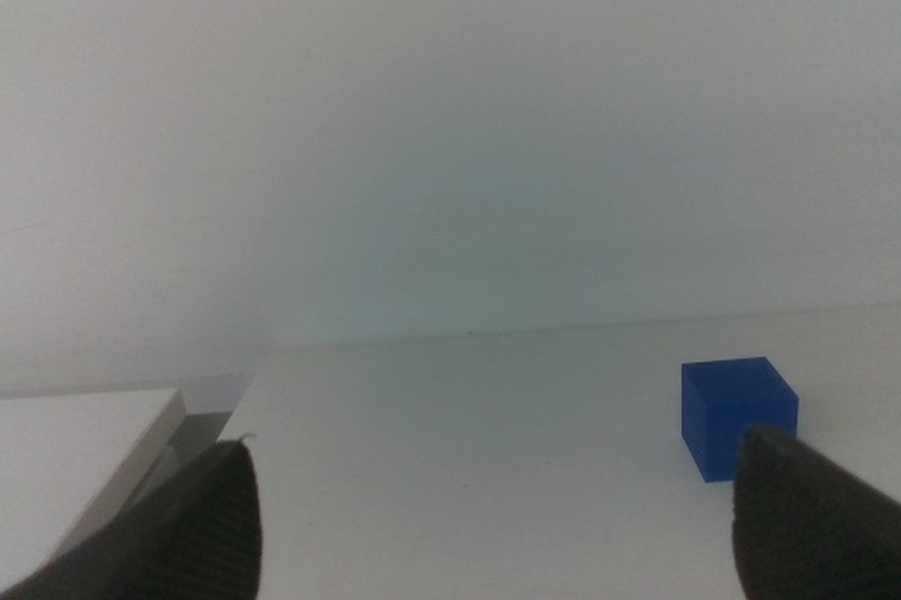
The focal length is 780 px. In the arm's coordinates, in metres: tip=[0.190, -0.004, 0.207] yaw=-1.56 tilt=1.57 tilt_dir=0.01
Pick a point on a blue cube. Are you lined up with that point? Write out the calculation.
Blue cube: at (737, 393)
Spot straight below the gripper: below the image
Error right in the image ≈ 0.133 m
Error up in the image ≈ 0.285 m
Image right, in the arm's axes = (cos(yaw), sin(yaw)) = (cos(-1.56), sin(-1.56)) = (0.011, -1.000)
Image up, in the arm's axes = (-sin(yaw), cos(yaw)) = (1.000, 0.011)
Move = error right × image right + error up × image up = 0.133 × (0.011, -1.000) + 0.285 × (1.000, 0.011) = (0.286, -0.130) m
Goal = tip + move = (0.190, -0.004) + (0.286, -0.130) = (0.476, -0.134) m
Length of the move = √(0.286² + (-0.130)²) = 0.314 m
Lined up (within 0.02 m)? 0.314 ≥ 0.02, so no
